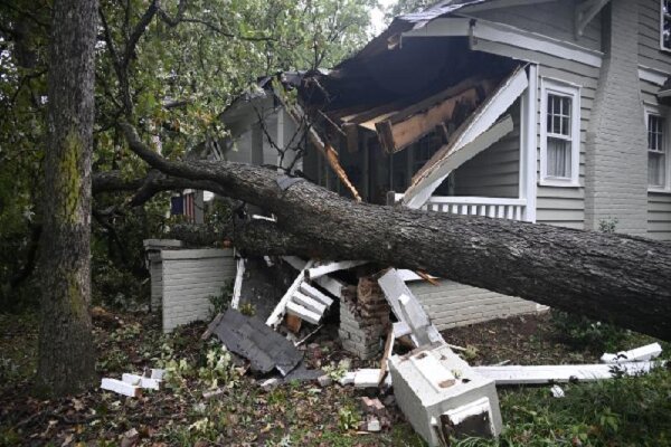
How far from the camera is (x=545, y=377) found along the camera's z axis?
14.3 feet

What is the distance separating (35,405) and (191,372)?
1.39m

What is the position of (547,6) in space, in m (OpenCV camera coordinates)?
(3.54, -3.64, 7.78)

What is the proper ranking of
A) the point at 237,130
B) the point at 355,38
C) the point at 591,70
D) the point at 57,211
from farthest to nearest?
1. the point at 355,38
2. the point at 237,130
3. the point at 591,70
4. the point at 57,211

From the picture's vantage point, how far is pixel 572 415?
3.57m

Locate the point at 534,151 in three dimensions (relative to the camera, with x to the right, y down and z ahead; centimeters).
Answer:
(307, -111, 718)

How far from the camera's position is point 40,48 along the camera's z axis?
6770 millimetres

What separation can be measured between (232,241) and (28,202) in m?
3.03

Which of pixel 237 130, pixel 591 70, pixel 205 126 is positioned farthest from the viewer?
pixel 237 130

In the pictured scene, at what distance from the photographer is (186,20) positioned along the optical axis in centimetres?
668

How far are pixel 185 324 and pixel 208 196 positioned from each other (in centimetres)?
516

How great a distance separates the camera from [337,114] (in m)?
7.51

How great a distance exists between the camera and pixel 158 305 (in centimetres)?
771

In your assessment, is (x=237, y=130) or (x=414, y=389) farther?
(x=237, y=130)

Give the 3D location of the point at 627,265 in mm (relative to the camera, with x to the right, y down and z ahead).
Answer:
(1986, 285, 3158)

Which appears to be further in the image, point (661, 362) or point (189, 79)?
point (189, 79)

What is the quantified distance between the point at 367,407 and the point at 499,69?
5.72 m

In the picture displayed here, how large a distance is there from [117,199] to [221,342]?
16.6 feet

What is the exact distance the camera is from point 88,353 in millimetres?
4402

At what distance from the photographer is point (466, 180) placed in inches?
320

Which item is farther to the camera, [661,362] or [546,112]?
[546,112]

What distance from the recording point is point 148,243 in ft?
27.3

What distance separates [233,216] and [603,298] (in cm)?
517
